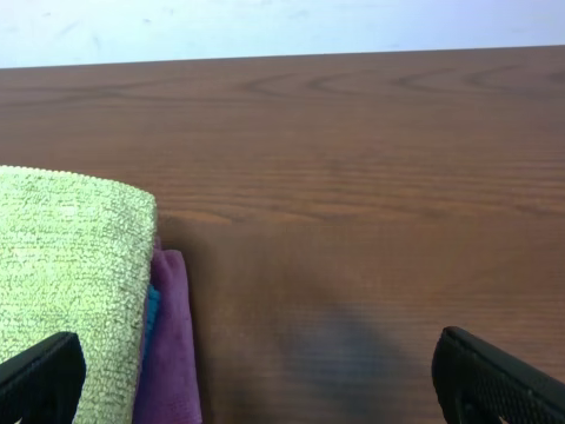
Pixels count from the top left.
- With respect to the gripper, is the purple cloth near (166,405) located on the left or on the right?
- Left.
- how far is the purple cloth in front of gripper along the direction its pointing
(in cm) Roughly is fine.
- 6 cm.
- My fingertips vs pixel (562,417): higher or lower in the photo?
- Higher.
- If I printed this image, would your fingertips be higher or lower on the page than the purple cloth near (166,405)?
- Higher.
